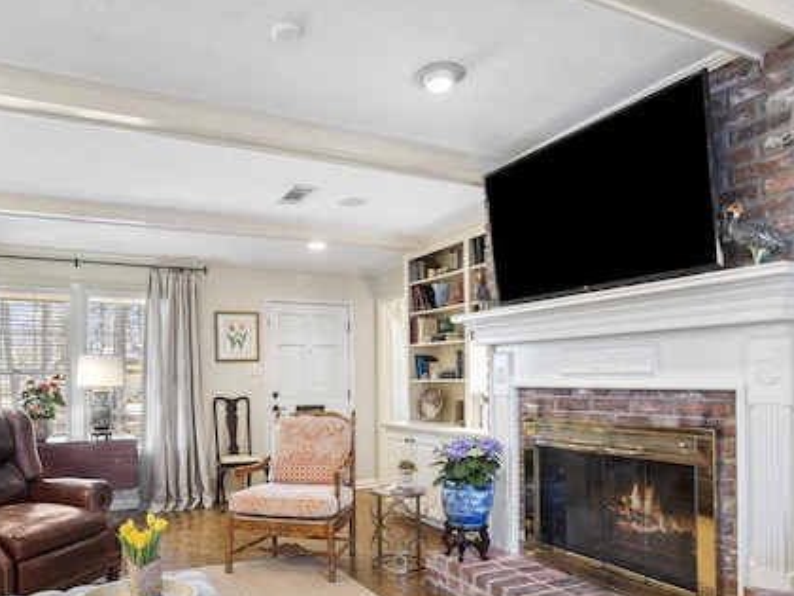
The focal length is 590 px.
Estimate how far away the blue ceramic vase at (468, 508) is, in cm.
310.5
